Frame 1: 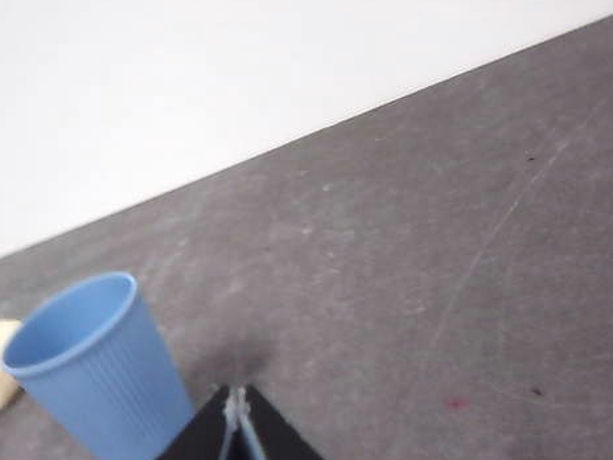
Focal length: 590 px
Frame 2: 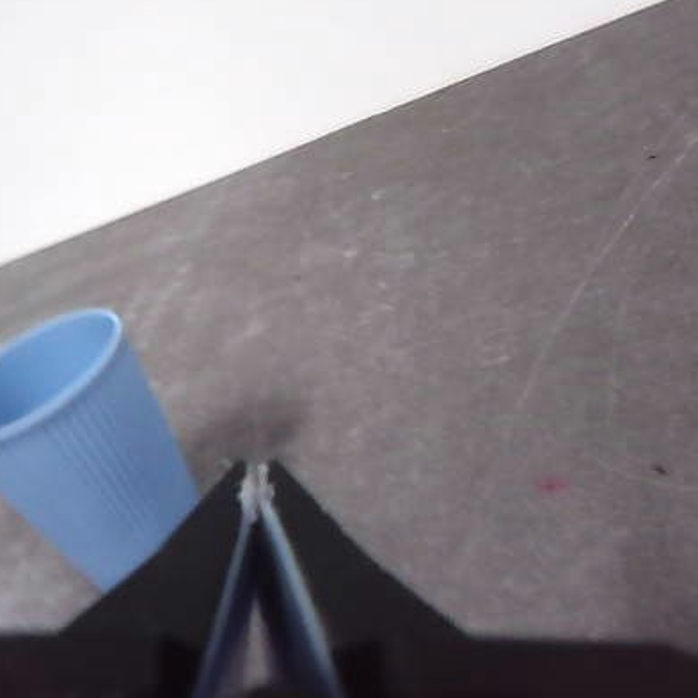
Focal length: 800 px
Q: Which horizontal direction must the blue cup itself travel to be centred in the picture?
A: right
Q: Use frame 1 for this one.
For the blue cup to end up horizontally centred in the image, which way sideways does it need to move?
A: right
